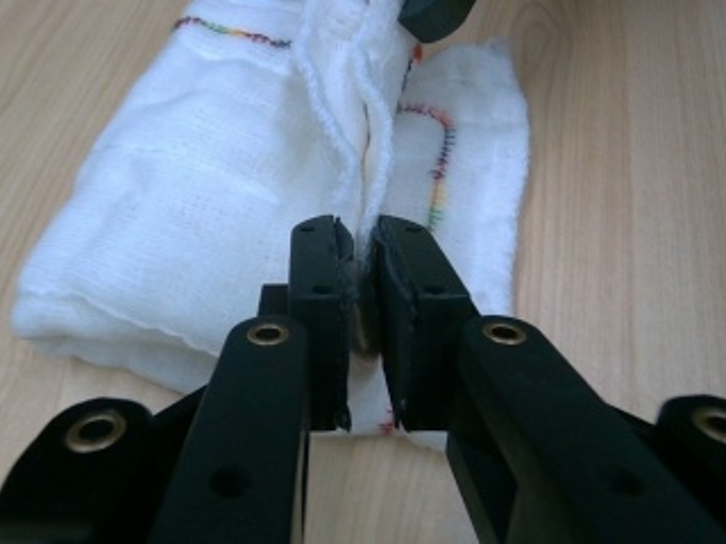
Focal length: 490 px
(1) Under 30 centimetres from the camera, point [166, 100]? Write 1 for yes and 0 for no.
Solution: 1
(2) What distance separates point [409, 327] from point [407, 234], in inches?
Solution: Close to 1.0 inches.
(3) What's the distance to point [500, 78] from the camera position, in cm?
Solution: Roughly 19.0 centimetres from the viewpoint.
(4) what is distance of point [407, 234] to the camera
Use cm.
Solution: Looks like 9.9 centimetres.
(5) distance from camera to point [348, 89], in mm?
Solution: It's roughly 116 millimetres from the lens.
